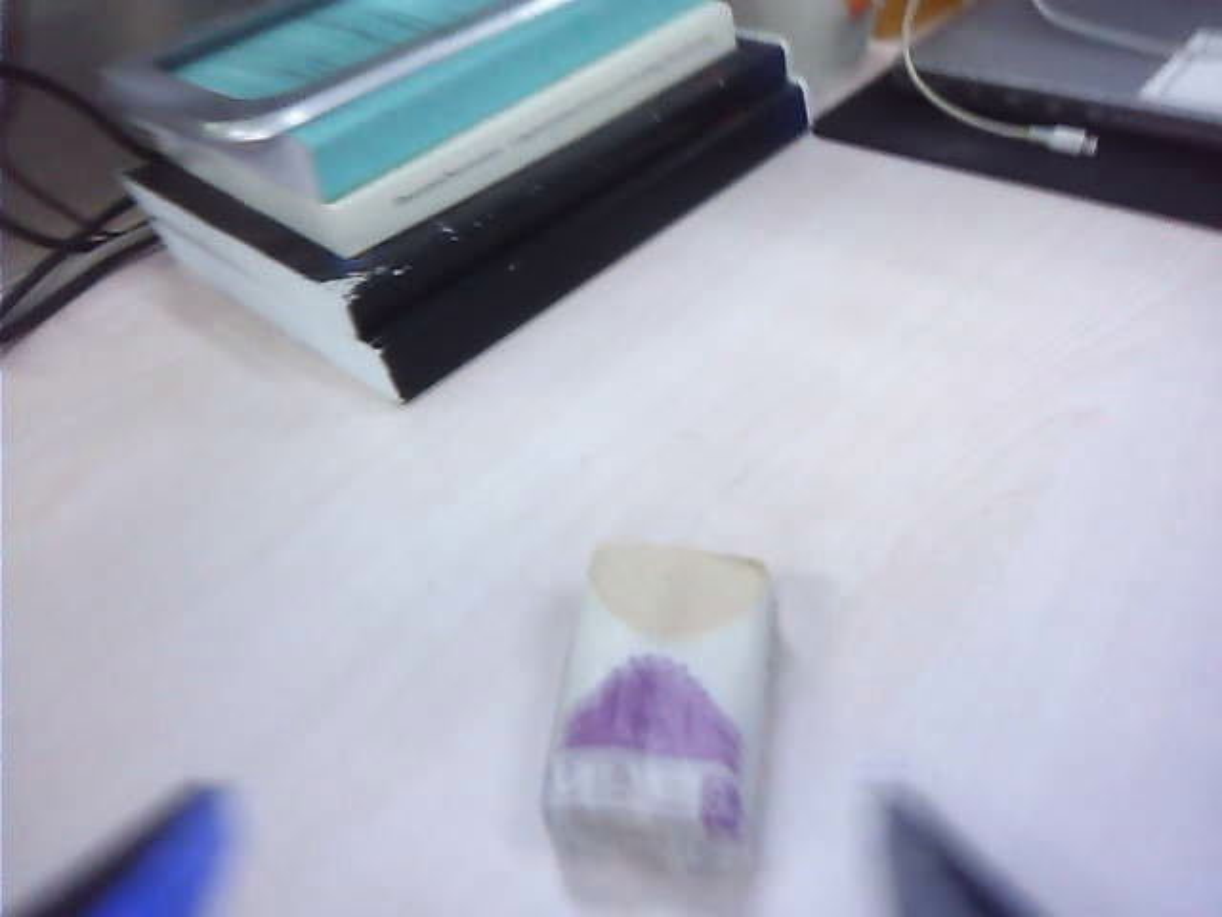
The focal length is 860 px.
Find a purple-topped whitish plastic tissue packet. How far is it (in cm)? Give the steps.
Location: (659, 730)
Opposite edges: (641, 859), (688, 551)
Size in the image = √((688 - 641)² + (859 - 551)²) = 312 px
True size ≈ 7.7 cm
Depth = focal length × true size / size in the image = 860 × 7.7 / 312 = 21.2 cm
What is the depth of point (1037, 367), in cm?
32.7
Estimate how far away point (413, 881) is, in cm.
21.9
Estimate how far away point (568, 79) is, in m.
0.408
